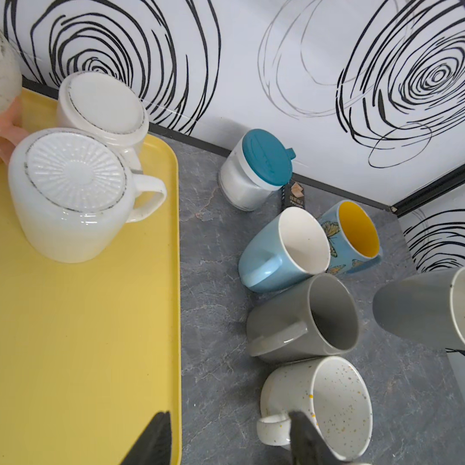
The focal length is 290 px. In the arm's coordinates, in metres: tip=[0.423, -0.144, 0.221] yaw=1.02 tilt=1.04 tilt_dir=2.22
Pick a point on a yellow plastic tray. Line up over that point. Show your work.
Yellow plastic tray: pixel (1, 360)
Going straight down, the gripper lands at: (103, 423)
Gap right in the image ≈ -0.086 m
Gap up in the image ≈ 0.043 m
Image right, in the arm's axes = (cos(yaw), sin(yaw)) = (cos(1.02), sin(1.02)) = (0.523, 0.852)
Image up, in the arm's axes = (-sin(yaw), cos(yaw)) = (-0.852, 0.523)
Move = gap right × image right + gap up × image up = -0.086 × (0.523, 0.852) + 0.043 × (-0.852, 0.523) = (-0.082, -0.051) m
Goal = tip + move = (0.423, -0.144) + (-0.082, -0.051) = (0.341, -0.195) m
Length of the move = √((-0.082)² + (-0.051)²) = 0.097 m
Lined up already (within 0.02 m)? 0.097 ≥ 0.02, so no
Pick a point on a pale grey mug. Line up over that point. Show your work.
Pale grey mug: pixel (303, 324)
Going straight down, the gripper lands at: (103, 423)
Gap right in the image ≈ 0.154 m
Gap up in the image ≈ 0.078 m
Image right, in the arm's axes = (cos(yaw), sin(yaw)) = (cos(1.02), sin(1.02)) = (0.523, 0.852)
Image up, in the arm's axes = (-sin(yaw), cos(yaw)) = (-0.852, 0.523)
Move = gap right × image right + gap up × image up = 0.154 × (0.523, 0.852) + 0.078 × (-0.852, 0.523) = (0.014, 0.172) m
Goal = tip + move = (0.423, -0.144) + (0.014, 0.172) = (0.437, 0.028) m
Length of the move = √(0.014² + 0.172²) = 0.173 m
Lined up already (within 0.02 m)? 0.173 ≥ 0.02, so no
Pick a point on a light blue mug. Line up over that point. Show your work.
Light blue mug: pixel (286, 255)
Going straight down, the gripper lands at: (103, 423)
Gap right in the image ≈ 0.139 m
Gap up in the image ≈ 0.146 m
Image right, in the arm's axes = (cos(yaw), sin(yaw)) = (cos(1.02), sin(1.02)) = (0.523, 0.852)
Image up, in the arm's axes = (-sin(yaw), cos(yaw)) = (-0.852, 0.523)
Move = gap right × image right + gap up × image up = 0.139 × (0.523, 0.852) + 0.146 × (-0.852, 0.523) = (-0.052, 0.195) m
Goal = tip + move = (0.423, -0.144) + (-0.052, 0.195) = (0.371, 0.051) m
Length of the move = √((-0.052)² + 0.195²) = 0.202 m
Lined up already (within 0.02 m)? 0.202 ≥ 0.02, so no
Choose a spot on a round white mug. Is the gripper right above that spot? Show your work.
Round white mug: pixel (98, 105)
Going straight down, the gripper lands at: (103, 423)
Gap right in the image ≈ -0.066 m
Gap up in the image ≈ 0.251 m
Image right, in the arm's axes = (cos(yaw), sin(yaw)) = (cos(1.02), sin(1.02)) = (0.523, 0.852)
Image up, in the arm's axes = (-sin(yaw), cos(yaw)) = (-0.852, 0.523)
Move = gap right × image right + gap up × image up = -0.066 × (0.523, 0.852) + 0.251 × (-0.852, 0.523) = (-0.248, 0.075) m
Goal = tip + move = (0.423, -0.144) + (-0.248, 0.075) = (0.175, -0.069) m
Length of the move = √((-0.248)² + 0.075²) = 0.259 m
Lined up (within 0.02 m)? 0.259 ≥ 0.02, so no
